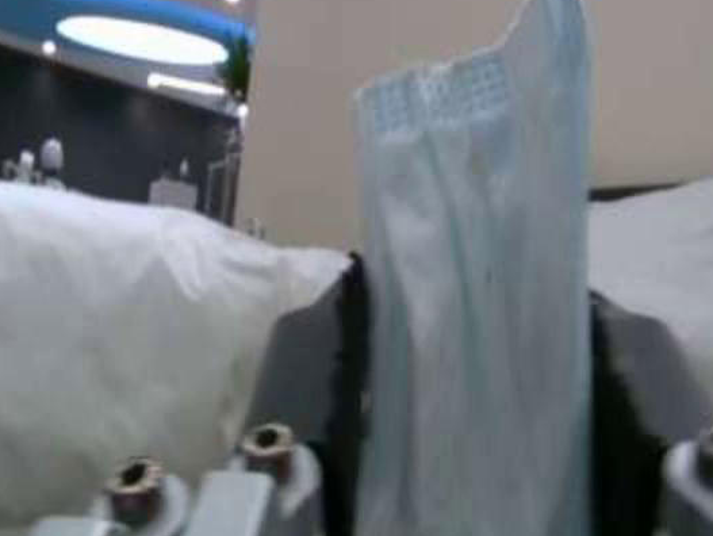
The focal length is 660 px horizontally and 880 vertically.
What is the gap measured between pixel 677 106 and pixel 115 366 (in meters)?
1.47

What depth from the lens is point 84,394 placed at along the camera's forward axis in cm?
51.6

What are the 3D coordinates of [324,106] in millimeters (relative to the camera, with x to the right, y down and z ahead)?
(-151, -594, 3318)

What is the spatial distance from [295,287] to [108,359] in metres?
0.18

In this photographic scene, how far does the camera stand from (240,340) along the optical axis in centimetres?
58.3

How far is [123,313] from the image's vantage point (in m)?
0.54

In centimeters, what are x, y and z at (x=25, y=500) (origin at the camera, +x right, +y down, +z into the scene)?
(-24.2, 12.8, 49.7)

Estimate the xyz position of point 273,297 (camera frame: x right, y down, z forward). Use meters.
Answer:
(-0.075, 0.021, 0.621)

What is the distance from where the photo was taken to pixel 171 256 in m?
0.58

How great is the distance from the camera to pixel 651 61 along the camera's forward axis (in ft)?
5.43

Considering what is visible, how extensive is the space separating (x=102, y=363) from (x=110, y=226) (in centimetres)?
9.3

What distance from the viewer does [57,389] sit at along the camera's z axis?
50.7 cm

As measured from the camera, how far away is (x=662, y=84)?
1.62 metres

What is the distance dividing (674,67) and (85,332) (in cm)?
151.7

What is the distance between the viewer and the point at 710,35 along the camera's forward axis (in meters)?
1.51

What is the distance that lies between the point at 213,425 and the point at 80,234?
0.510 ft

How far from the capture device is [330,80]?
3283 millimetres
